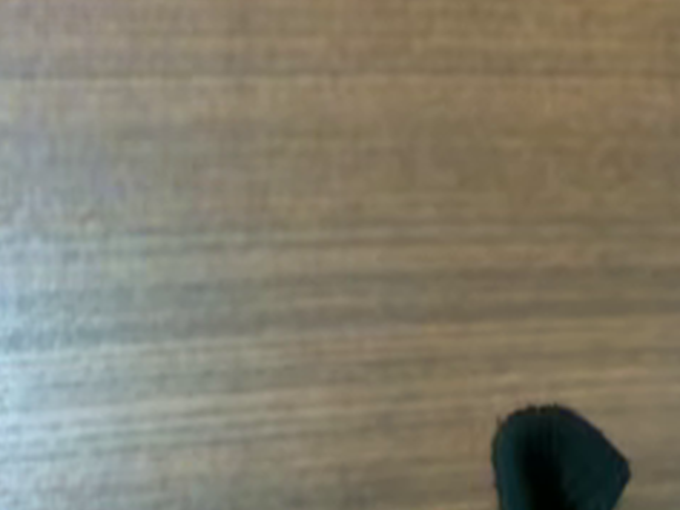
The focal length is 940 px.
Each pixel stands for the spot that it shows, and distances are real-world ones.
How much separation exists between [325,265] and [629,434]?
8.8 centimetres

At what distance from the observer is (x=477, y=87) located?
0.244m

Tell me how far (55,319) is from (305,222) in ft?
0.203

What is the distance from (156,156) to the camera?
0.246m

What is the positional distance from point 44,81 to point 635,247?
0.153 metres

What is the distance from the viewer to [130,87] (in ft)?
0.817

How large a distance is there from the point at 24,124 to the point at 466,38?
111 millimetres

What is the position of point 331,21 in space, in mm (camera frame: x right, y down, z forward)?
(-1, -61, 249)

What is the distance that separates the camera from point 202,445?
23.4 centimetres

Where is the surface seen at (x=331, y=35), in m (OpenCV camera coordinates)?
(-0.001, -0.057, 0.249)

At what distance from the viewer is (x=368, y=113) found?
0.245 meters

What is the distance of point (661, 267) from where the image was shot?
0.767 ft

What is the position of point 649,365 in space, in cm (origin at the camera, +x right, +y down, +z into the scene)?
(7.9, 2.9, 23.0)

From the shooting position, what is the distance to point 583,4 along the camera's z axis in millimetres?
246

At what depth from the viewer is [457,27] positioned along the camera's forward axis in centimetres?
24.7

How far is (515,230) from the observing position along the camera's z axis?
23.8cm

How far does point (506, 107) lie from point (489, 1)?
0.030m

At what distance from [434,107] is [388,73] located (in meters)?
0.015
